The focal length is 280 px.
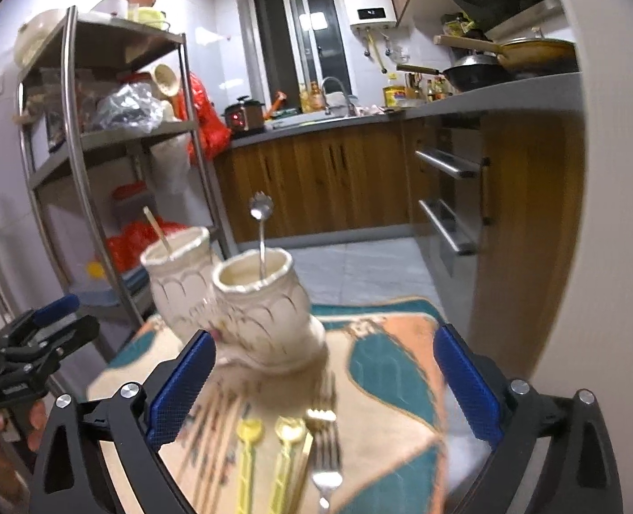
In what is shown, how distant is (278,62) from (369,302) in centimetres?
203.2

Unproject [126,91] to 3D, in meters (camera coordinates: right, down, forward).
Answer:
(-0.534, -0.458, 0.526)

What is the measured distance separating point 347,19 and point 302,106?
0.813 m

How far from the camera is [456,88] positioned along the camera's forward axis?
2.897ft

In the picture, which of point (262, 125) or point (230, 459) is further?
point (262, 125)

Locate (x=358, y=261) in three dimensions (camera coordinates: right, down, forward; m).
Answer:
(0.238, 0.028, 1.567)

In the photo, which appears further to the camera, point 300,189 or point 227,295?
point 300,189

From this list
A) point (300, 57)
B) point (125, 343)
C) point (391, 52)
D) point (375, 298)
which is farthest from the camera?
point (300, 57)

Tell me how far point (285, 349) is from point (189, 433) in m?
0.139

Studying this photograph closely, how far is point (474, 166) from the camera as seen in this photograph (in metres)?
0.539

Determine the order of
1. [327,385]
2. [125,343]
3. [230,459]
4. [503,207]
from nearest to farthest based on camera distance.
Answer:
[230,459], [327,385], [503,207], [125,343]

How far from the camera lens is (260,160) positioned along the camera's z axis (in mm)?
1618

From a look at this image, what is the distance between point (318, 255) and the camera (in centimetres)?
173.0

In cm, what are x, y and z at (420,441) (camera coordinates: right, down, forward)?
(8.4, 15.3, 17.8)

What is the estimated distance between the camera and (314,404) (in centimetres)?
23.9

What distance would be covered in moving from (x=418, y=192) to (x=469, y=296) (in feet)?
2.510

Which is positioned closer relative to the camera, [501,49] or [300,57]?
[501,49]

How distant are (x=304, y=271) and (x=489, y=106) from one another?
1.322m

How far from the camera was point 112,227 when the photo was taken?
85.5 cm

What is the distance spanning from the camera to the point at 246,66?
1.708 m

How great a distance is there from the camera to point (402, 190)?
1.586m

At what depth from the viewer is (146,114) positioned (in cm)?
59.0

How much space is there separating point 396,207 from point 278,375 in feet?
5.012
